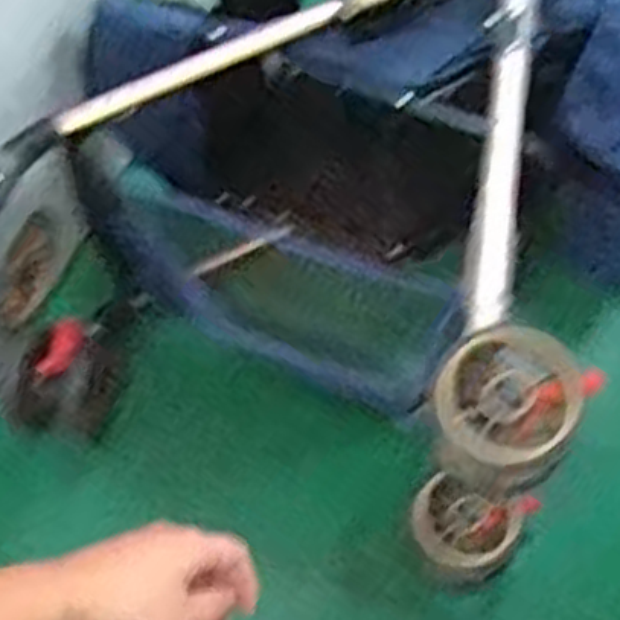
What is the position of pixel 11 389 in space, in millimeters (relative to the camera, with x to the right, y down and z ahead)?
(-431, 116, 1601)

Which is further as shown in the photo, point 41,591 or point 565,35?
point 565,35

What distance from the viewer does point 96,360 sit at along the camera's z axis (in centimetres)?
154.8

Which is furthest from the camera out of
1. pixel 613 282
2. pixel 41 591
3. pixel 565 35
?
pixel 613 282

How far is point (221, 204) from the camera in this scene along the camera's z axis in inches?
63.57

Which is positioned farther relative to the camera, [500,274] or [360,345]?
[360,345]

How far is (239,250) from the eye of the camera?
164.1cm

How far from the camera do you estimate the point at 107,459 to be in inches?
65.44

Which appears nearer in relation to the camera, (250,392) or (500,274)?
(500,274)

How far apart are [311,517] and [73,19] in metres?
0.748

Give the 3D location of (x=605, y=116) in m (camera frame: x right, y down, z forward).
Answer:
(0.381, -0.249, 1.394)

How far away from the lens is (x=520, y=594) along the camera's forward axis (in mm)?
1585

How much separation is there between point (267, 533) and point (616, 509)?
0.520m

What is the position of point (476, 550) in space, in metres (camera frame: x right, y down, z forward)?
(0.215, 0.312, 1.391)

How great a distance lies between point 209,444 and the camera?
1.651 m

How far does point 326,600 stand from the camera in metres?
1.533

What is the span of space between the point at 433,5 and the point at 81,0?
1.439ft

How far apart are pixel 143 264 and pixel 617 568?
0.833 metres

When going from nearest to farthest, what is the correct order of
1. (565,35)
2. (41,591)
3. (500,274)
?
(41,591) < (500,274) < (565,35)

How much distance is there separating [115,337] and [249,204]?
0.282 metres

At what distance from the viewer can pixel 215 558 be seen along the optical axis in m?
0.634

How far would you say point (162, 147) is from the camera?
1568mm

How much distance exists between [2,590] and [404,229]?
3.721 feet
